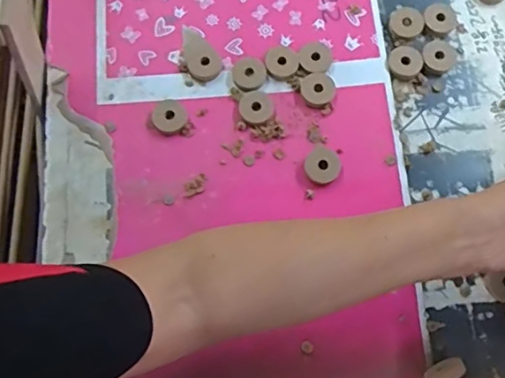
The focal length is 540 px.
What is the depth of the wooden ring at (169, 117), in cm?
54.5
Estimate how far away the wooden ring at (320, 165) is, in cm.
53.2
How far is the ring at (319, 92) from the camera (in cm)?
55.1
